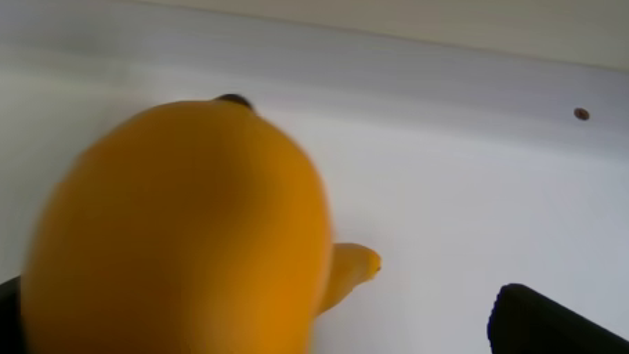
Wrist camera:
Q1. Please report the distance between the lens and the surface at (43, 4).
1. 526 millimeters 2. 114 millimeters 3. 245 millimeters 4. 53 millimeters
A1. 3

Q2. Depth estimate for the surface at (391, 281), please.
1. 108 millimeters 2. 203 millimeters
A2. 2

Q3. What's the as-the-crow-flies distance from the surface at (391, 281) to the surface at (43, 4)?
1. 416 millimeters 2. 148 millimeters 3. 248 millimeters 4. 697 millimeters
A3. 3

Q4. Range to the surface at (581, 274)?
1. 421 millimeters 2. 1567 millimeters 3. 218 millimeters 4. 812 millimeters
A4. 3

